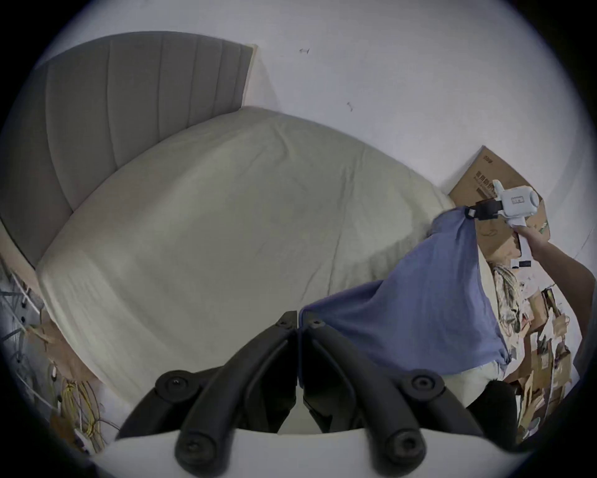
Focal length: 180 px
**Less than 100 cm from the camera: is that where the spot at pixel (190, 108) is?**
Yes

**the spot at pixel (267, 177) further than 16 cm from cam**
Yes

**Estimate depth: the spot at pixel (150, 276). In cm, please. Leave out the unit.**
17.7

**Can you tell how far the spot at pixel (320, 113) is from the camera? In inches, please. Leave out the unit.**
32.3

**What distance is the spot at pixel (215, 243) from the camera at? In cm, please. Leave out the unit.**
23.5

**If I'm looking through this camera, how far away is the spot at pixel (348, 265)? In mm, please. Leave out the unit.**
279

